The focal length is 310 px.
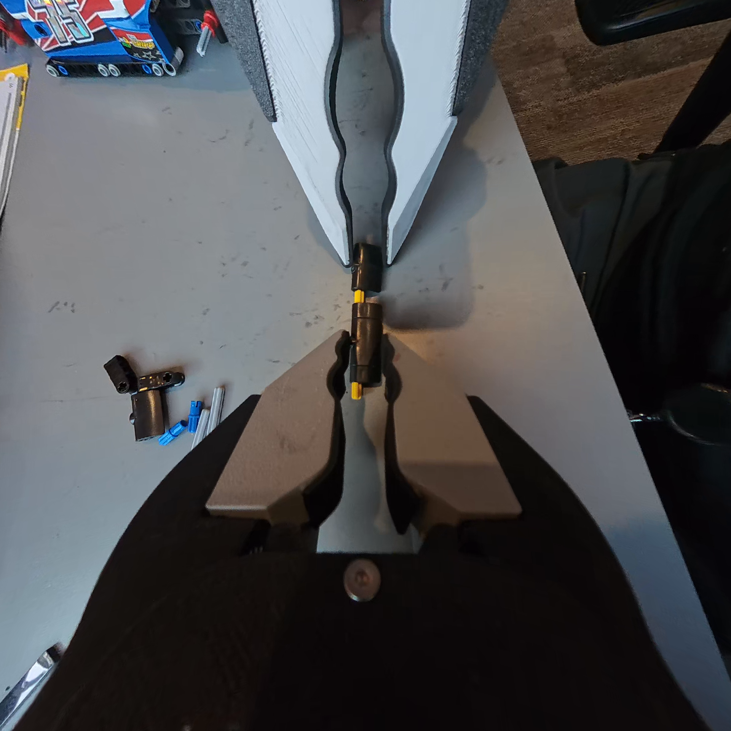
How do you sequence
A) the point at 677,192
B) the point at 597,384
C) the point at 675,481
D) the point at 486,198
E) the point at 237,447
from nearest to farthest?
the point at 237,447, the point at 597,384, the point at 486,198, the point at 675,481, the point at 677,192

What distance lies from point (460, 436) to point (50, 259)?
0.847ft

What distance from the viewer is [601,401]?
138 mm

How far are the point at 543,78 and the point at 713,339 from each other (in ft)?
4.043

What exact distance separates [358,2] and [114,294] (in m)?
0.236

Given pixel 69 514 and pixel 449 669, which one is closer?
pixel 449 669

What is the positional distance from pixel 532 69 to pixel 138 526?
4.670 ft

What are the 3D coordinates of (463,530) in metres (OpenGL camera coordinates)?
(0.020, -0.034, -0.062)

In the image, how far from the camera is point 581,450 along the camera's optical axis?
5.35 inches

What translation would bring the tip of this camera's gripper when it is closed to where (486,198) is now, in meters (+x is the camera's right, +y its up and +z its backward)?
(0.064, 0.073, -0.010)

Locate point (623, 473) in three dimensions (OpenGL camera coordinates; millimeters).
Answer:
(111, -47, -132)

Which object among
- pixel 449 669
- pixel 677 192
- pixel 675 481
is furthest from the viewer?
pixel 677 192

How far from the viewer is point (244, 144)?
18.7cm

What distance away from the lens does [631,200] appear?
9.00 inches

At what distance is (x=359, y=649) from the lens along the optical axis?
1.68 inches

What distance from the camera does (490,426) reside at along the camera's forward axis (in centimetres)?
8.4

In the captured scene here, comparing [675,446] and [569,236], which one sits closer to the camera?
[675,446]

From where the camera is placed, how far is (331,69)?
104mm

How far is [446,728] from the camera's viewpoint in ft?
0.121

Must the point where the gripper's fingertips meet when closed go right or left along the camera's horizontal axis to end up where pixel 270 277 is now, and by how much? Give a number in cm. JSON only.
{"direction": "left", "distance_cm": 5.2}

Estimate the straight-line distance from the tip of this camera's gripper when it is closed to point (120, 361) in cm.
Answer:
13.3

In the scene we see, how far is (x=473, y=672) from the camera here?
41 mm

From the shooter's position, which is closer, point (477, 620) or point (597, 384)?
point (477, 620)

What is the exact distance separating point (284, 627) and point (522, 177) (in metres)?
0.203

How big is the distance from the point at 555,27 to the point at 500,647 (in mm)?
1553

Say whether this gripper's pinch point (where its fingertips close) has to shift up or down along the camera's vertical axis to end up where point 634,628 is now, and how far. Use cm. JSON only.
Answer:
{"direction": "down", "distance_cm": 5.6}

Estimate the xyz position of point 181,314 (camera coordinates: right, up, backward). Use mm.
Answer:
(-103, 29, -172)
